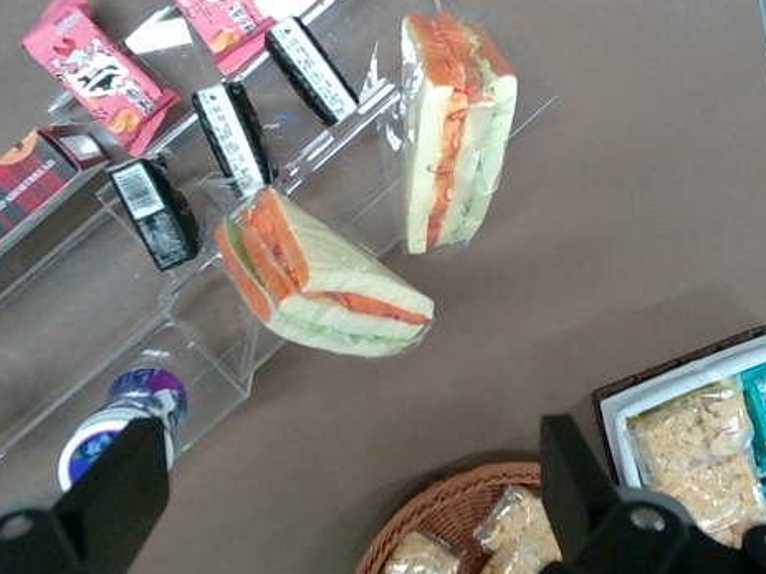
Query: From the sandwich, is the smaller orange-striped wedge down or up in the frame?
Result: Down.
Query: Say left or right: where is the sandwich relative to the gripper in the picture?
Result: Right.
Query: Which way must the sandwich move to reach the smaller orange-striped wedge, left or right?
Result: Left.
